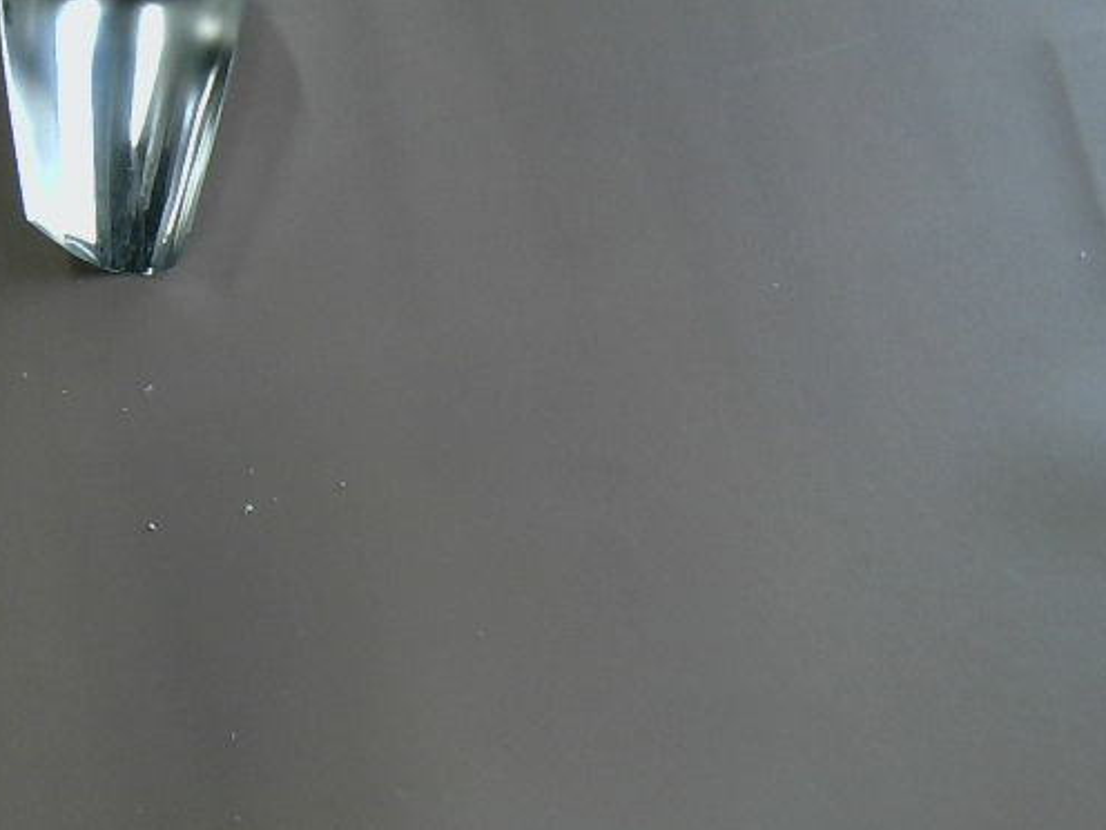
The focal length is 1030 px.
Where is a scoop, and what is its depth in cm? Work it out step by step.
Location: (121, 16)
Opposite edges: (10, 100), (221, 100)
Apparent size = 221 - 10 = 211 px
Physical size: about 8.1 cm
Distance = focal length * physical size / apparent size = 1030 * 8.1 / 211 = 39.5 cm
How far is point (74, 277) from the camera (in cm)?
41.8
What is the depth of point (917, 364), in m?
0.39
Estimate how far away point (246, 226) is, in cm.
41.4
